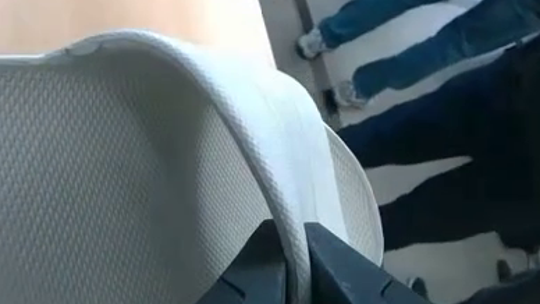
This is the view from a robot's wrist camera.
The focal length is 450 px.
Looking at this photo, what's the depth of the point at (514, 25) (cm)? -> 127 centimetres
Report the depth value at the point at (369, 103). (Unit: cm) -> 193 centimetres
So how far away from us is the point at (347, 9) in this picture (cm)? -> 161 centimetres
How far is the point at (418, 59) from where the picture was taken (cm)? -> 149 centimetres
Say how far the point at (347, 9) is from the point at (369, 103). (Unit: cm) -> 46 centimetres
